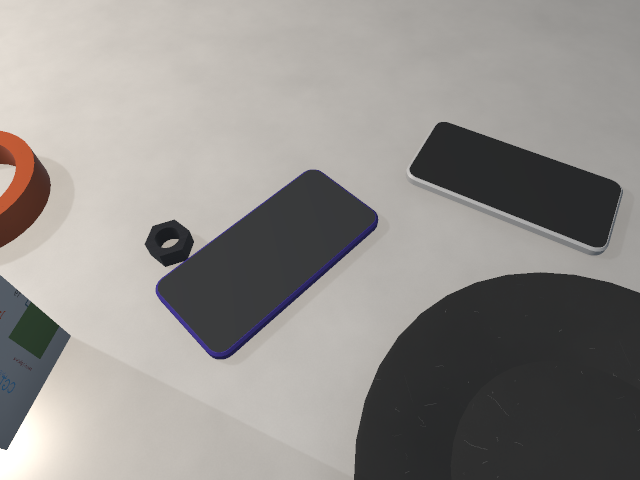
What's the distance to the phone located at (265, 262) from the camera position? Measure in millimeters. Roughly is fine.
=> ~304mm.
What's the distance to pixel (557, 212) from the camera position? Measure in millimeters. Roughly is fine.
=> ~323mm.
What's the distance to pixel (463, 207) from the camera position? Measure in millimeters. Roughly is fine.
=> ~337mm.
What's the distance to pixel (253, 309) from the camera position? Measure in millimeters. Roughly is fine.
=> ~285mm.
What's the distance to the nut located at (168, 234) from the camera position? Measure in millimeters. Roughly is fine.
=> ~320mm.
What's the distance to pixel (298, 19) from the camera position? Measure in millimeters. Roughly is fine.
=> ~470mm.
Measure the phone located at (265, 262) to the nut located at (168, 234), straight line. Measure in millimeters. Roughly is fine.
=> ~72mm.
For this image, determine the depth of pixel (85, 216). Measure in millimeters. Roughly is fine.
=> ~337mm.
